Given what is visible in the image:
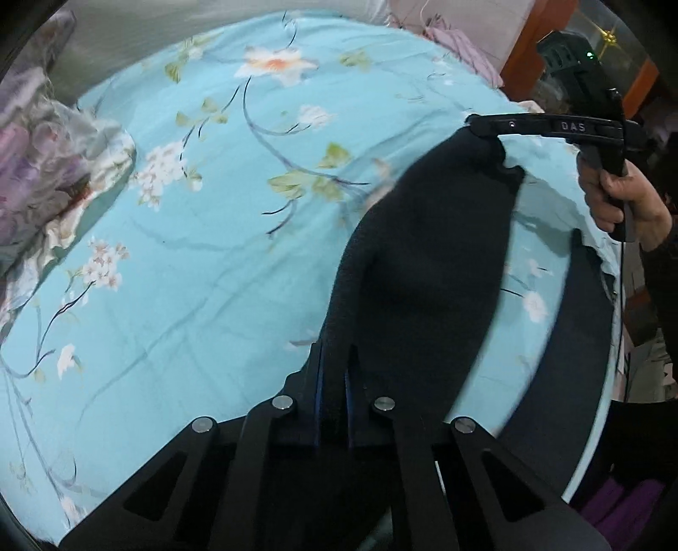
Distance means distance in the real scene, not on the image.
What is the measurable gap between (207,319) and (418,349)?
0.402 ft

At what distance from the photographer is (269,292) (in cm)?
15.0

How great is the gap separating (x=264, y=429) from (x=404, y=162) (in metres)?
0.210

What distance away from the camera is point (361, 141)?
195 mm

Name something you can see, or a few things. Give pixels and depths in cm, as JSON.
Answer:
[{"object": "turquoise floral bedspread", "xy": [204, 237], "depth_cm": 15.5}]

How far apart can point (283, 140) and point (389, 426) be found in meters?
0.205

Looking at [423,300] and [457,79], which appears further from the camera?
[457,79]

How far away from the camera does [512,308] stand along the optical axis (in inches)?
6.24

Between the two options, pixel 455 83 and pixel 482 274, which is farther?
pixel 455 83

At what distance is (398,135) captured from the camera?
20.6cm

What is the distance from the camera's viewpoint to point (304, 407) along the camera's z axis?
77mm

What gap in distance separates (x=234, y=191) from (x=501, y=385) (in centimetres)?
22.3

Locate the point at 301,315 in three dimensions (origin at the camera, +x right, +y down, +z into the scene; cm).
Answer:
(-1.8, 1.6, 14.8)

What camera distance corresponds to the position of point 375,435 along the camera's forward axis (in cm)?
6.7

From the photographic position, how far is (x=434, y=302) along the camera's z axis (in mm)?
150

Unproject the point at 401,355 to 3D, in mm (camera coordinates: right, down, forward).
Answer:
(38, 37, 139)

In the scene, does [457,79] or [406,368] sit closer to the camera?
[406,368]

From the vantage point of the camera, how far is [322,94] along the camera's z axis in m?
0.217
